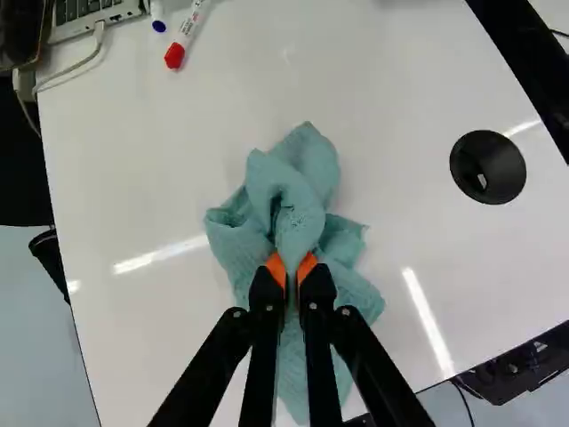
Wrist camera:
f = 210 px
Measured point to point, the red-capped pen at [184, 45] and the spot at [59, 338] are 1463 millimeters apart.
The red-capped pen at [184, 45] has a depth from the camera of 268 millimeters.
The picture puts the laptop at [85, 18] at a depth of 279 millimeters.
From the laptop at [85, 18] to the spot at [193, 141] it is 255 millimeters.
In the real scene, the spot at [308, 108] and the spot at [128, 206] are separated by 246 millimeters, point to point.
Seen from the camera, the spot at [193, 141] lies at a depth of 259 millimeters.
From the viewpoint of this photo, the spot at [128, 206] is 250 millimeters away.
